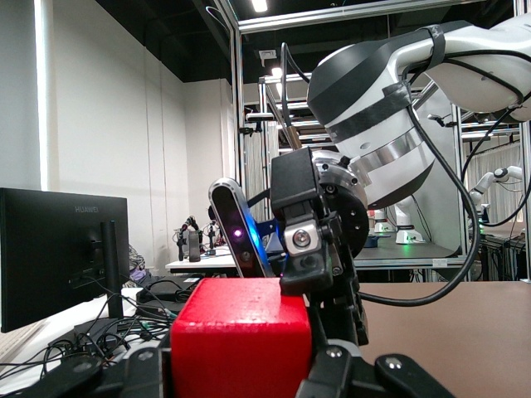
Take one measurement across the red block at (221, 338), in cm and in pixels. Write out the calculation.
True size ~ 4.8 cm
Opposite edges: (171, 338), (310, 338)
Apparent size = 310 - 171 = 139 px
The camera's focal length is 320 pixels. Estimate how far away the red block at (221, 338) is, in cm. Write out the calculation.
Depth = focal length * true size / apparent size = 320 * 4.8 / 139 = 11.1 cm
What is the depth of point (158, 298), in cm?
103.7
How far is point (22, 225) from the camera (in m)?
0.731
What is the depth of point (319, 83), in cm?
33.9
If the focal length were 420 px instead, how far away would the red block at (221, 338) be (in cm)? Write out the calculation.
Depth = focal length * true size / apparent size = 420 * 4.8 / 139 = 14.5 cm
